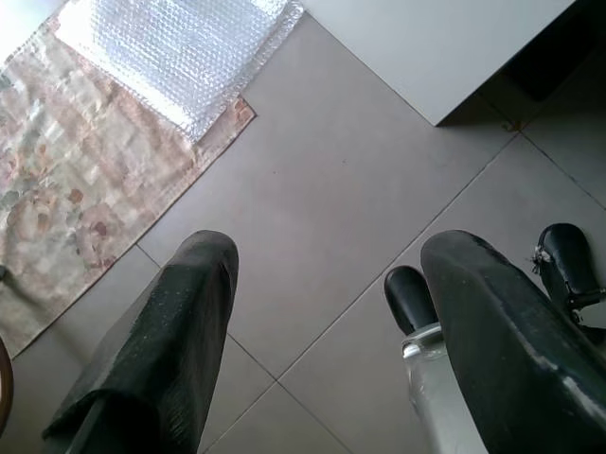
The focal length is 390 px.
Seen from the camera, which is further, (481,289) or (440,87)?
(440,87)

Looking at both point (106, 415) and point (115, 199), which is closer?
point (106, 415)

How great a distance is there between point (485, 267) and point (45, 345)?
85.0cm

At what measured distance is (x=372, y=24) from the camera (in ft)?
1.609

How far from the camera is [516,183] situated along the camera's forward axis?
618 millimetres

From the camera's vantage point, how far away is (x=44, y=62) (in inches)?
26.35

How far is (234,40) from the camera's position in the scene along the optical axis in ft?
2.049

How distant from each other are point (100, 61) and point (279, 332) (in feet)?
1.821

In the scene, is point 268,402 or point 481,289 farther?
point 268,402

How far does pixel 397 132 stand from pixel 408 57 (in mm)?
153

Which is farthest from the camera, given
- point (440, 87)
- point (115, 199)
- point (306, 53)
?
point (115, 199)

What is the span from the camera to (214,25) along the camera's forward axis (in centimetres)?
62.3

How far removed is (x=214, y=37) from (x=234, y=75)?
68mm

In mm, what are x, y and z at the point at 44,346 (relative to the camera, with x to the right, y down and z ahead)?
(-486, 225, 714)

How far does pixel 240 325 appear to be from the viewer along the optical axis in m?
0.677

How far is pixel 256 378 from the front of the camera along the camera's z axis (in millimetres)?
681

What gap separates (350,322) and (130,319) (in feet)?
2.056

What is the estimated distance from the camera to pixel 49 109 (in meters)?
0.675

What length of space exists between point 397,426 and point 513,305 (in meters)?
0.697

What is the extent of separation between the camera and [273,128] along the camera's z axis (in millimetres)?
642

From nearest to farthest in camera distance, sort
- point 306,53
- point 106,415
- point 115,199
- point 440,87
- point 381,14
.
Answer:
point 106,415 < point 381,14 < point 440,87 < point 306,53 < point 115,199

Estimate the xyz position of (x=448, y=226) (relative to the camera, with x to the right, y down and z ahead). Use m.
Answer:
(0.234, 0.001, 0.634)

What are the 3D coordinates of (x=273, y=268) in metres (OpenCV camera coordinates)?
(-0.056, 0.072, 0.665)
